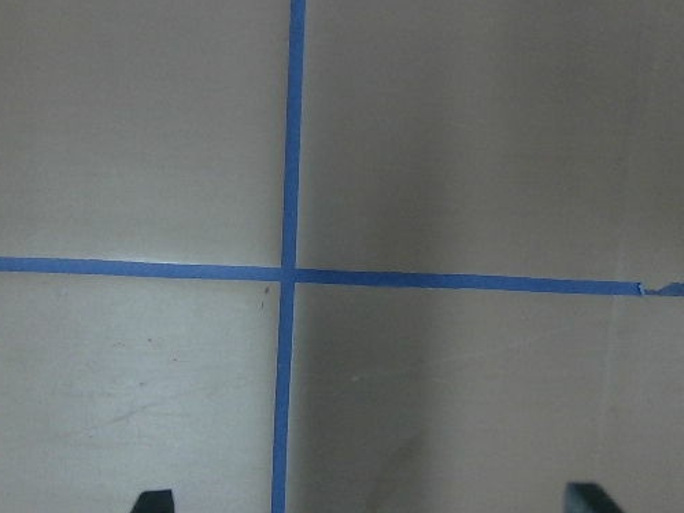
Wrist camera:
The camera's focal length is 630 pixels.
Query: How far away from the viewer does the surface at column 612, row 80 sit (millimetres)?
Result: 448 mm.
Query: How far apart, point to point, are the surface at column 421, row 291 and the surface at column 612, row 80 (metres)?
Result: 0.196 m.
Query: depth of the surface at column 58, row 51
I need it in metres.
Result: 0.418 m.
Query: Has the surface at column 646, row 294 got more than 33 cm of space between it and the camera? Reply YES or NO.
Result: YES.
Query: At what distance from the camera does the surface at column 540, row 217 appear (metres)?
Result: 0.456 m.
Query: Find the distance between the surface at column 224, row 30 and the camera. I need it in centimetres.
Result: 42.5 cm.
